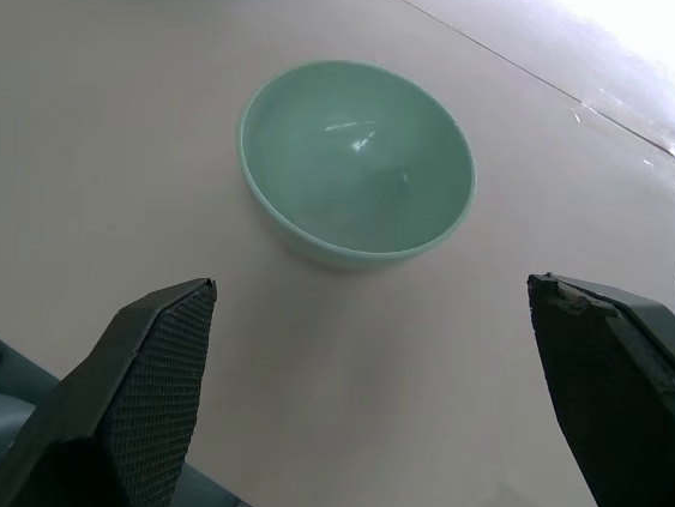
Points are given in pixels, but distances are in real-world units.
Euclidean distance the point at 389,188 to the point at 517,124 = 15 centimeters
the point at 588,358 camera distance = 8 centimeters
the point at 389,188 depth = 29 centimeters
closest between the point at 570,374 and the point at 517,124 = The point at 570,374
